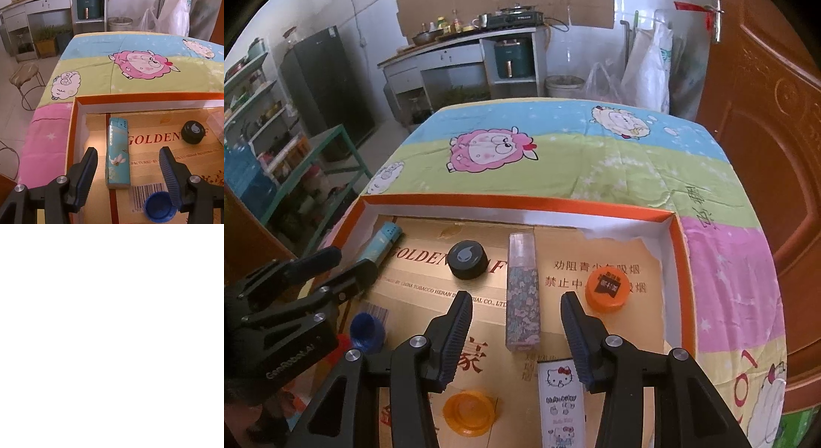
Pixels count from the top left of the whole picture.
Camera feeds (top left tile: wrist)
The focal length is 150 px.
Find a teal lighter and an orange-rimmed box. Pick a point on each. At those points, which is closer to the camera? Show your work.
Teal lighter: pixel (119, 153), depth ~ 14.3 cm
Orange-rimmed box: pixel (165, 96), depth ~ 18.2 cm
Compare the depths: 14.3 < 18.2
Answer: teal lighter
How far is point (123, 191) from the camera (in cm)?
12.9
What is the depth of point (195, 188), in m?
0.068
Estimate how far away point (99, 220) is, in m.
0.110
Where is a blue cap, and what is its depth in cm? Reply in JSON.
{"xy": [159, 207], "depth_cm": 11.2}
